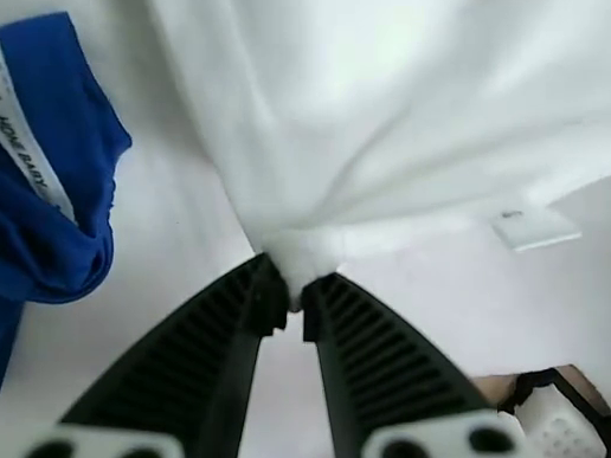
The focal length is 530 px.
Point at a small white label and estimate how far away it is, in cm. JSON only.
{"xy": [536, 229], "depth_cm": 20.3}
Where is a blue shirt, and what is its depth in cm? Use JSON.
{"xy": [10, 219], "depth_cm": 15.5}
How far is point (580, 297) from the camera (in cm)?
22.5
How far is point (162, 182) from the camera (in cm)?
18.2
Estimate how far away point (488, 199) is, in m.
0.18
